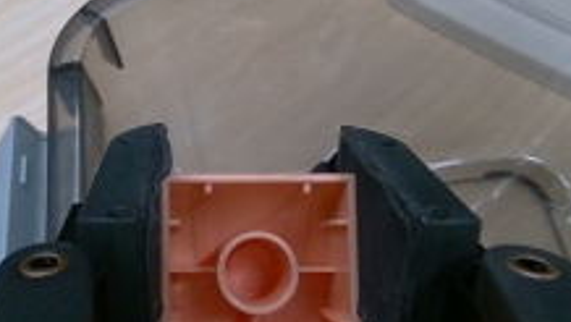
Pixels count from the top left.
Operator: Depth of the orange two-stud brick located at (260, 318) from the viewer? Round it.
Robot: Approximately 9 cm.
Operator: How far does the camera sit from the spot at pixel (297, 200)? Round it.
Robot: Looks like 9 cm.
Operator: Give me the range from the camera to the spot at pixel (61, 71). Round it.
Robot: 16 cm.
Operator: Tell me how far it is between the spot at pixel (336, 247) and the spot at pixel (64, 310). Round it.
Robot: Close to 4 cm.
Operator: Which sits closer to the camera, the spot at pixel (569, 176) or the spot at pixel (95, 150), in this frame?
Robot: I'd say the spot at pixel (95, 150).
